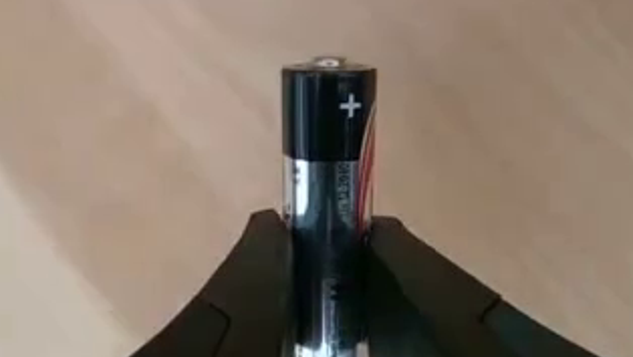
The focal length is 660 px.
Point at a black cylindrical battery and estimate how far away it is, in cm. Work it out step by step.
Pixel: (329, 216)
Opposite edges: (289, 221), (367, 221)
Span in pixels = 367 - 289 = 78 px
Physical span ≈ 1.1 cm
Depth = focal length × physical span / span in pixels = 660 × 1.1 / 78 = 9.3 cm
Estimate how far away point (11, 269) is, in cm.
18.3
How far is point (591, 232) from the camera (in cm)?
14.4
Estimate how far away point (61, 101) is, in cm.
17.4
